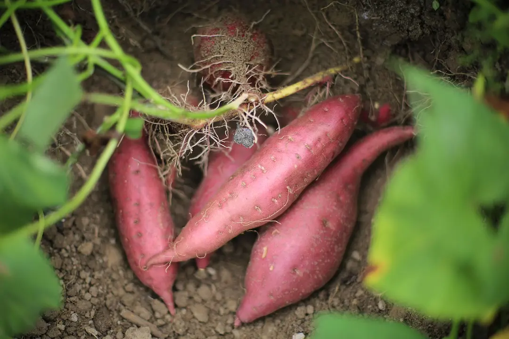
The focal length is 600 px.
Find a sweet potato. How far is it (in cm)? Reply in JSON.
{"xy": [269, 178], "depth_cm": 47.4}
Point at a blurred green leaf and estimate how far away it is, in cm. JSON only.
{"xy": [51, 104], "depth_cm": 33.3}
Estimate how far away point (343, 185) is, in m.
0.50
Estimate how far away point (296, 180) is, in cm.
47.9
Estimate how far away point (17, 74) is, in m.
0.46
